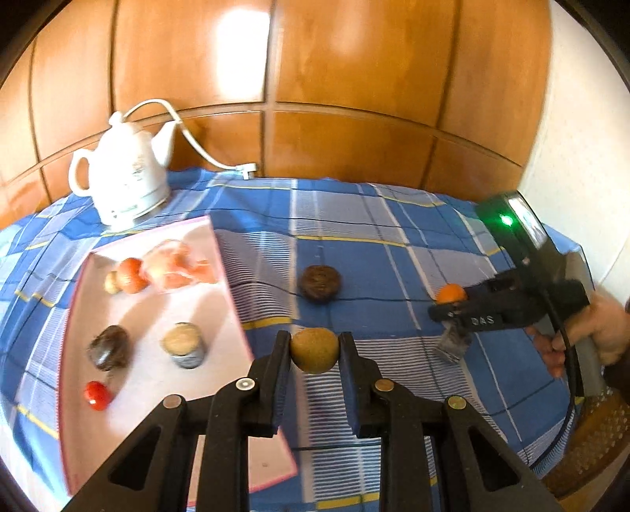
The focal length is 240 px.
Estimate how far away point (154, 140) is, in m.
0.29
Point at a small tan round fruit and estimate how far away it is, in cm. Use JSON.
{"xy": [314, 349], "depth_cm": 10.6}
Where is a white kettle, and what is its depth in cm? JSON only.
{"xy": [122, 177], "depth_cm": 26.5}
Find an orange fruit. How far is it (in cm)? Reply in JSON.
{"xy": [130, 275], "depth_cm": 20.1}
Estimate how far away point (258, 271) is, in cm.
26.3
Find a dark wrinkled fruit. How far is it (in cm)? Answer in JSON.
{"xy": [320, 282], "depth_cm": 24.2}
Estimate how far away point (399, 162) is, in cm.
49.9
